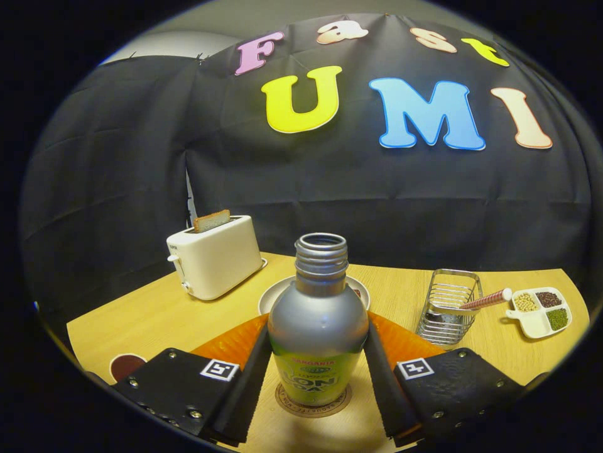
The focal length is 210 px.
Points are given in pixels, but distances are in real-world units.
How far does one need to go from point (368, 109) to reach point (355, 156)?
0.583 feet

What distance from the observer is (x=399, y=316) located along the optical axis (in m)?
0.28

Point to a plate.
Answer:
(277, 292)

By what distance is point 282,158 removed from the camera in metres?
0.66

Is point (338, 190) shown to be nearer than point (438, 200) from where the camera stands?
No

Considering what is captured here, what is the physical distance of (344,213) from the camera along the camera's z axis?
0.60 m

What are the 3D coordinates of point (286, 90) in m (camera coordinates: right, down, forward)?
(-0.070, -0.559, 0.587)

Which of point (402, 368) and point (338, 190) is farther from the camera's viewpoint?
point (338, 190)

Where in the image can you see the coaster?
[315, 411]

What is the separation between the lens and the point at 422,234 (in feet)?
1.66

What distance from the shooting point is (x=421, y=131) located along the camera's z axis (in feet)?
1.43

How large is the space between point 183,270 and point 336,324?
1.378ft

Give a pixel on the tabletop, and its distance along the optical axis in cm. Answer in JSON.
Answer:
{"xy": [164, 314], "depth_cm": 34.1}

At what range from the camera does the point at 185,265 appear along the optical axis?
0.39 m

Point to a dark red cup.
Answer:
(125, 366)

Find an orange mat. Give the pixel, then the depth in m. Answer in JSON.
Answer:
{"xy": [233, 342], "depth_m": 0.096}

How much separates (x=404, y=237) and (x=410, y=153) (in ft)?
0.89

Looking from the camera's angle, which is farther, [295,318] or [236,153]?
[236,153]

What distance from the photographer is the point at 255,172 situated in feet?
2.39

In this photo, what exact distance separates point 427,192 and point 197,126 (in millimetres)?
1073

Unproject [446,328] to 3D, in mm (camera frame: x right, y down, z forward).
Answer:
(178, 146, 178)

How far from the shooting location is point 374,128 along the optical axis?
0.50 meters

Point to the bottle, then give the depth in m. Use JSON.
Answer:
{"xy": [318, 327], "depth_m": 0.094}
